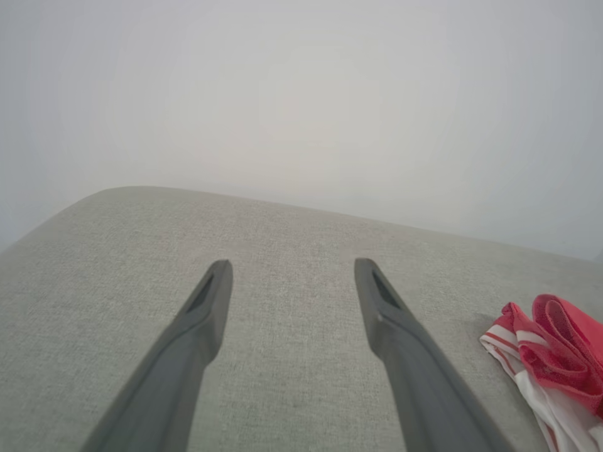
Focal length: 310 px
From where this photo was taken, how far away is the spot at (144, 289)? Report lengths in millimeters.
274 millimeters
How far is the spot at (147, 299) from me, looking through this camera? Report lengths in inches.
10.4 inches
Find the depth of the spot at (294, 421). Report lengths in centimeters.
19.8 centimeters
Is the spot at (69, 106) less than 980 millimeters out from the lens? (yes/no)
yes
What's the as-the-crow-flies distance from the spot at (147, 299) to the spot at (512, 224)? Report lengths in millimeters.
719 millimeters
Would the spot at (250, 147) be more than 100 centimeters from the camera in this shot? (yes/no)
no
